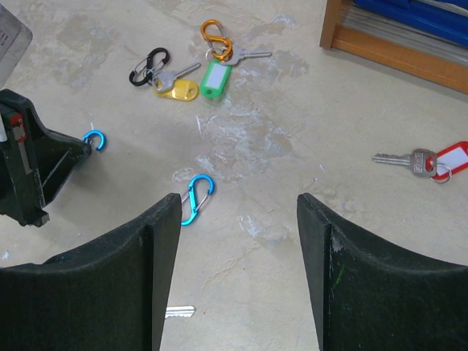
If the red-tagged key located at <463, 154> started tipping sideways toward the yellow-tagged key located at <184, 90>, which side of the red-tagged key located at <463, 154>, left or right as the camera sees it, would need a brace? left
Suppose the picture is rotated 180 degrees. Which side of the gripper would the red-tagged key located at <463, 154> then be on, right or left? left
